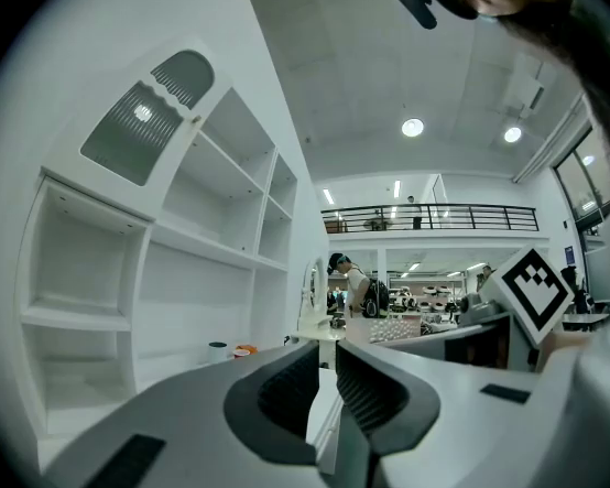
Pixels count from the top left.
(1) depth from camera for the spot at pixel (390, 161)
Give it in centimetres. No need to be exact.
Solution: In camera coordinates, the spot at pixel (390, 161) has a depth of 421 centimetres.
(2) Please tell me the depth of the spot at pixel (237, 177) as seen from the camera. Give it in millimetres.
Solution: The depth of the spot at pixel (237, 177) is 669 millimetres.
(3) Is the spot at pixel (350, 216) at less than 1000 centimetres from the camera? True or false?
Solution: True.
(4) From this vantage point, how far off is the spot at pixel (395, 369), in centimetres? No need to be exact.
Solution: The distance between the lens and the spot at pixel (395, 369) is 5 centimetres.
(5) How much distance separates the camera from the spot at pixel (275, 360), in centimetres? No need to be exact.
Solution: The depth of the spot at pixel (275, 360) is 8 centimetres.
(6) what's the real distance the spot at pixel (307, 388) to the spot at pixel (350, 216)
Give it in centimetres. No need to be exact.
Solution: A straight line from the spot at pixel (307, 388) to the spot at pixel (350, 216) would be 498 centimetres long.
